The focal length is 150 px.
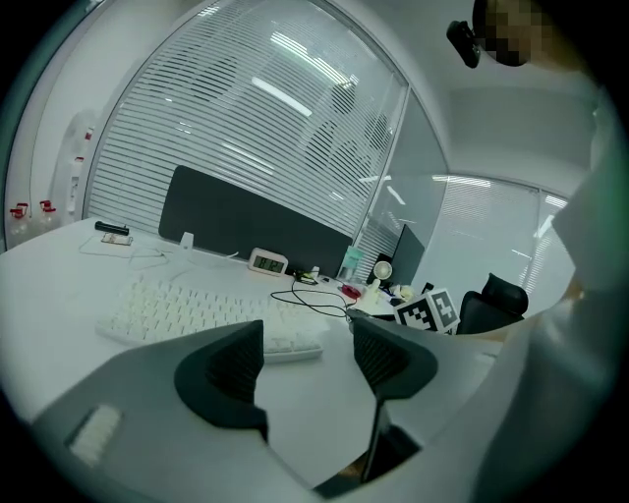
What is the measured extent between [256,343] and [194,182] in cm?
51.3

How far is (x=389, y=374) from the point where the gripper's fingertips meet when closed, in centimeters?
6.3

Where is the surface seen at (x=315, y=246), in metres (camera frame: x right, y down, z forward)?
(0.011, -0.020, 0.671)

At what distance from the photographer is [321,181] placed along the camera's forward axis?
657 mm

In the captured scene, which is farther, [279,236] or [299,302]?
[279,236]

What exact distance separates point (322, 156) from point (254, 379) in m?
0.759

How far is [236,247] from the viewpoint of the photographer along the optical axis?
498 millimetres

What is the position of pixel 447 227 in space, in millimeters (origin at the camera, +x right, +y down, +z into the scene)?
(1639, -281, 1441)

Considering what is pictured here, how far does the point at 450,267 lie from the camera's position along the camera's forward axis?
1359 millimetres

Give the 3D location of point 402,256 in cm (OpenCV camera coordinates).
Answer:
(59.6, 4.4, 90.9)

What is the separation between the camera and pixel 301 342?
24.4 centimetres

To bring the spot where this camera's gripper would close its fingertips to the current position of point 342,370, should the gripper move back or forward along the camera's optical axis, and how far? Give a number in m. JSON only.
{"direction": "forward", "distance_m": 0.125}

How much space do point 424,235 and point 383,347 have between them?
180.8cm

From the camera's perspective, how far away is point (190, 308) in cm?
19.0

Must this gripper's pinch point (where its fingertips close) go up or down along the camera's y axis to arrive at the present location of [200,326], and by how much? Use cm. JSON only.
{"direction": "down", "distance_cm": 6.1}

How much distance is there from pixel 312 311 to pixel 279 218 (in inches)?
13.82

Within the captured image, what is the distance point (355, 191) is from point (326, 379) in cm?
81.9

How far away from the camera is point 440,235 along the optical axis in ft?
4.893

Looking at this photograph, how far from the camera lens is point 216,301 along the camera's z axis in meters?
0.236

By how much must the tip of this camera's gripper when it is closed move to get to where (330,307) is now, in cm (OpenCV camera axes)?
(5.1, 14.3, 38.1)

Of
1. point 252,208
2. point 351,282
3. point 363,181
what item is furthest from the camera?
point 351,282

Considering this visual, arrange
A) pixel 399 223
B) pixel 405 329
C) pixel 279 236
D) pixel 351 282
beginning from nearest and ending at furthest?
pixel 405 329
pixel 279 236
pixel 351 282
pixel 399 223

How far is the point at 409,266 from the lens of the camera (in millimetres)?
1061

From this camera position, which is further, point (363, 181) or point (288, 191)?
point (363, 181)

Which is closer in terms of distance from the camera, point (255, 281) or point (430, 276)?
point (255, 281)

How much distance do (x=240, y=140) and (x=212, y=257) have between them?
43.0 cm

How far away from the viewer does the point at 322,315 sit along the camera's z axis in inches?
16.30
